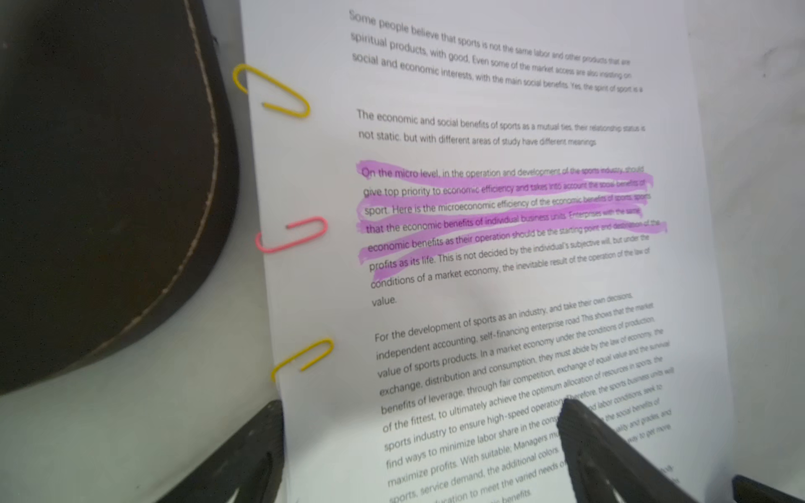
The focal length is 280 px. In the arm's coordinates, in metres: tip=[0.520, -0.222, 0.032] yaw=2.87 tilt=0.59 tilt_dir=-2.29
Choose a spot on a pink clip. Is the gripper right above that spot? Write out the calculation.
Pink clip: at (258, 238)
Going straight down, the gripper lands at: (408, 397)
Gap right in the picture ≈ -0.052 m
Gap up in the picture ≈ 0.055 m
Picture right, in the arm's axes = (cos(yaw), sin(yaw)) = (cos(2.87), sin(2.87)) = (-0.963, 0.268)
Picture up, in the arm's axes = (-sin(yaw), cos(yaw)) = (-0.268, -0.963)
Move = gap right · picture right + gap up · picture up = -0.052 · (-0.963, 0.268) + 0.055 · (-0.268, -0.963) = (0.035, -0.067) m
New position = tip + move = (0.520, -0.222) + (0.035, -0.067) = (0.555, -0.289) m
Length of the move = √(0.035² + (-0.067)²) = 0.076 m
Lined up (within 0.02 m)? 0.076 ≥ 0.02, so no
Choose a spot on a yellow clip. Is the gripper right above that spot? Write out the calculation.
Yellow clip: at (241, 67)
Going straight down, the gripper lands at: (408, 397)
Gap right in the picture ≈ -0.058 m
Gap up in the picture ≈ 0.106 m
Picture right, in the arm's axes = (cos(yaw), sin(yaw)) = (cos(2.87), sin(2.87)) = (-0.963, 0.268)
Picture up, in the arm's axes = (-sin(yaw), cos(yaw)) = (-0.268, -0.963)
Move = gap right · picture right + gap up · picture up = -0.058 · (-0.963, 0.268) + 0.106 · (-0.268, -0.963) = (0.027, -0.118) m
New position = tip + move = (0.520, -0.222) + (0.027, -0.118) = (0.547, -0.340) m
Length of the move = √(0.027² + (-0.118)²) = 0.121 m
Lined up (within 0.02 m)? 0.121 ≥ 0.02, so no
